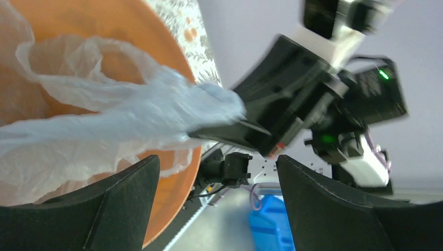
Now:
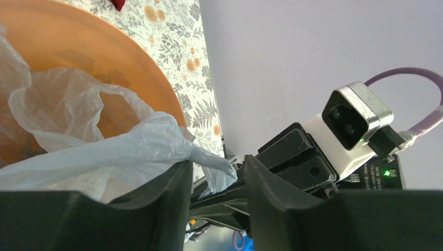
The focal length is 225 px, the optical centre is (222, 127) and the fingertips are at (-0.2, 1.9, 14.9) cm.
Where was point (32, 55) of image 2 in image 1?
[35, 20]
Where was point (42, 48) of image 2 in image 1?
[44, 10]
